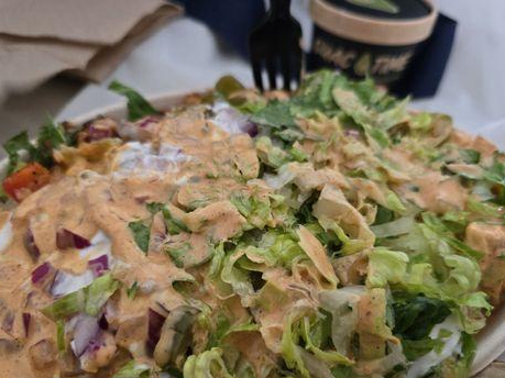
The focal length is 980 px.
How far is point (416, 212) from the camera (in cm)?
37.2
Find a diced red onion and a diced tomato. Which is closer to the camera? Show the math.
Diced red onion: pixel (84, 333), depth ≈ 32.9 cm
Diced tomato: pixel (25, 181), depth ≈ 40.0 cm
Comparison: 32.9 < 40.0
Closer: diced red onion
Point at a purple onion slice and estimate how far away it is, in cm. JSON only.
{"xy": [154, 328], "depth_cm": 32.6}
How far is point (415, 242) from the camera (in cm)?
35.8
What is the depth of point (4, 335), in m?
0.338
